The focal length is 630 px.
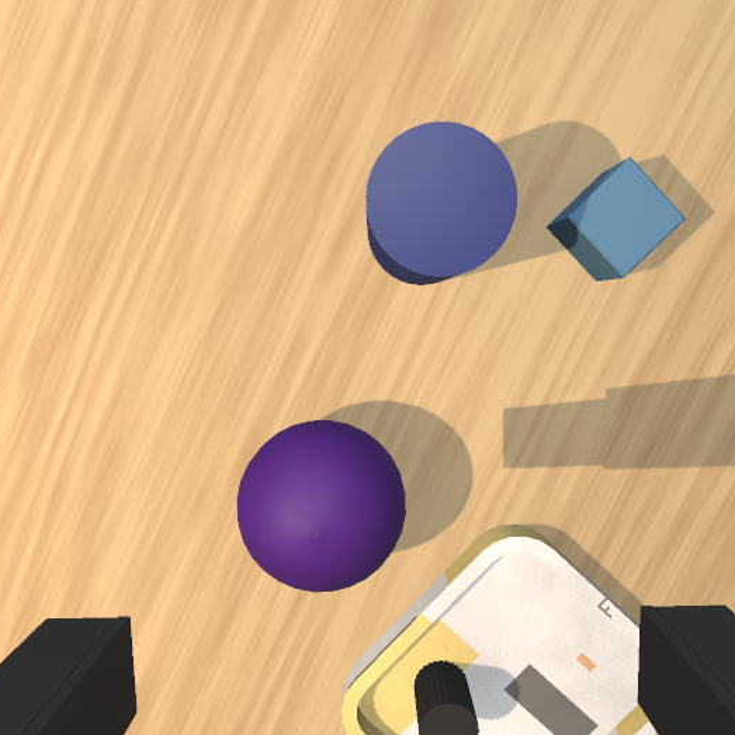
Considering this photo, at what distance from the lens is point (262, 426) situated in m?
0.241

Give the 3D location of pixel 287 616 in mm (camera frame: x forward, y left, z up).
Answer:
(248, 31, -98)

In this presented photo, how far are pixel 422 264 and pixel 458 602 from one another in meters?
0.141

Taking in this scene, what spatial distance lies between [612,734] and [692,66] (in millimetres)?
254

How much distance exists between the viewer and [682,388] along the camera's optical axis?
0.783ft

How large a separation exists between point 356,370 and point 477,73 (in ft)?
0.379

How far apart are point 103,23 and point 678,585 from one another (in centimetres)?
30.0

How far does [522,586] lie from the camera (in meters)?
0.243

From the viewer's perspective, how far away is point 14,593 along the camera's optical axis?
0.248 meters

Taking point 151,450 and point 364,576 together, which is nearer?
point 364,576

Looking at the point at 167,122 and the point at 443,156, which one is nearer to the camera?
the point at 443,156

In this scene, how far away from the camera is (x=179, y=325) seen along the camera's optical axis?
9.36 inches

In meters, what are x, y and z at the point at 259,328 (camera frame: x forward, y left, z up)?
(0.238, 0.040, 0.015)

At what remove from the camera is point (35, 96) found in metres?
0.230

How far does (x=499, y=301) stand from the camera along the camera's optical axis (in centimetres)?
23.6

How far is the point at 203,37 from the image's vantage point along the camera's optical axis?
0.228 meters

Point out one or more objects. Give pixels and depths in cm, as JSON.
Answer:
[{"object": "ball", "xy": [321, 506], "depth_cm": 18.7}, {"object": "cap", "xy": [444, 710], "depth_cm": 22.0}, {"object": "block", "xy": [616, 222], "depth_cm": 20.6}, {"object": "tray", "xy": [512, 661], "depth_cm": 24.6}, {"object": "cylinder", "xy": [439, 203], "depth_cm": 16.8}]

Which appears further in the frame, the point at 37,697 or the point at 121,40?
the point at 121,40
